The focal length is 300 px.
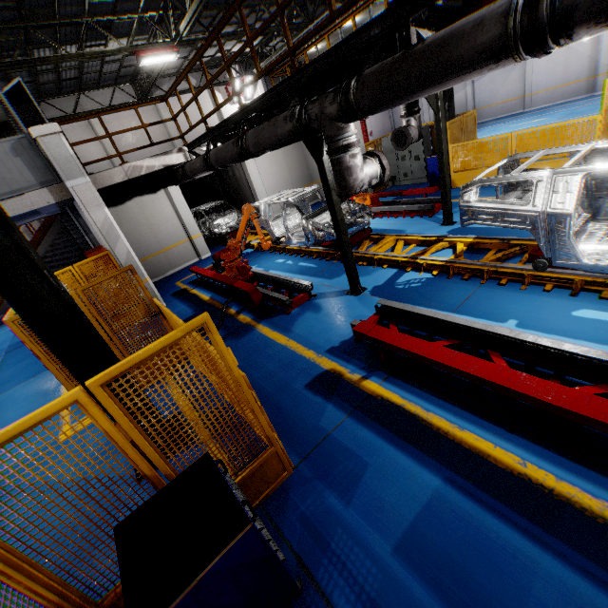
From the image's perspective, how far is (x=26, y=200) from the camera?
7668 mm

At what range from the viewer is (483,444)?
10.4 ft

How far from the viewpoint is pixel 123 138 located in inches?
714

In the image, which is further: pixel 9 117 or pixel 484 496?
pixel 9 117

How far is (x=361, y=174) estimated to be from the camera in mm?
4617

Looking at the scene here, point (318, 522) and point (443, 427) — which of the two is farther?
point (443, 427)

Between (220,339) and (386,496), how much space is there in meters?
2.26

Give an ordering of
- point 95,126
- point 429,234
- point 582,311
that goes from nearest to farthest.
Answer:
point 582,311 < point 429,234 < point 95,126

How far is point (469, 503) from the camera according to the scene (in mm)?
2760

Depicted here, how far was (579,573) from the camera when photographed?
220 cm

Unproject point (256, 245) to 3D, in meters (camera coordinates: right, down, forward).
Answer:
(-1.97, -2.44, 12.70)

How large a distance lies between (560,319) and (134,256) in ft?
33.2

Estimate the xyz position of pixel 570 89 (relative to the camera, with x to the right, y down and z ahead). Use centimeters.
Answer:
(1800, -1447, 2053)

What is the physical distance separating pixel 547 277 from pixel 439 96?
492cm

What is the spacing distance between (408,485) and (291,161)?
1600cm

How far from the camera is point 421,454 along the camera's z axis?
10.8 ft

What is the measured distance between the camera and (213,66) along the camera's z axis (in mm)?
20203

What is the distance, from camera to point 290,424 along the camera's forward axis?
418 centimetres

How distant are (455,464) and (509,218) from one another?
3733mm

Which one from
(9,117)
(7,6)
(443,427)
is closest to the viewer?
(443,427)

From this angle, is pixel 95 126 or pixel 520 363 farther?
pixel 95 126

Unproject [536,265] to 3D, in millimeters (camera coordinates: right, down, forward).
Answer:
(3814, -632, 4992)

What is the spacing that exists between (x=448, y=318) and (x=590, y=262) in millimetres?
2019
